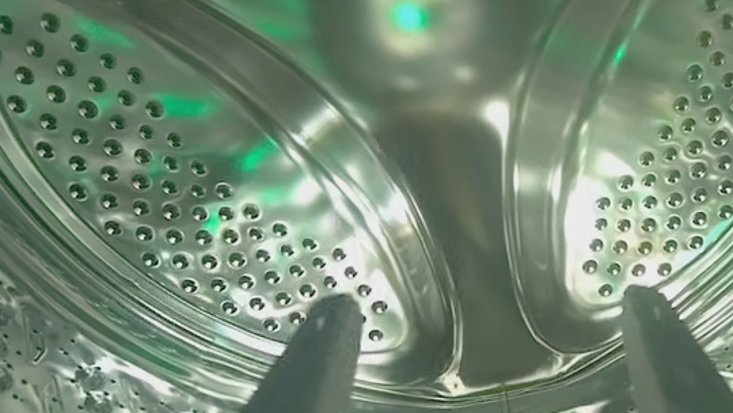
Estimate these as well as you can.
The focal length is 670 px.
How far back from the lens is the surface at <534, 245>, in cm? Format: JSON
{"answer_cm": 36.4}
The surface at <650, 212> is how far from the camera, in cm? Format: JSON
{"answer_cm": 35.7}
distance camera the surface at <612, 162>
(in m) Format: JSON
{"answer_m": 0.348}
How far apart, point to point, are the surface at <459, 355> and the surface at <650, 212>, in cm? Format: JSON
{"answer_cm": 14.2}
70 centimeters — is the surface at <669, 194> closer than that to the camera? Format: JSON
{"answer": true}
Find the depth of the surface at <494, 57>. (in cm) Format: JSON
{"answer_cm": 32.6}
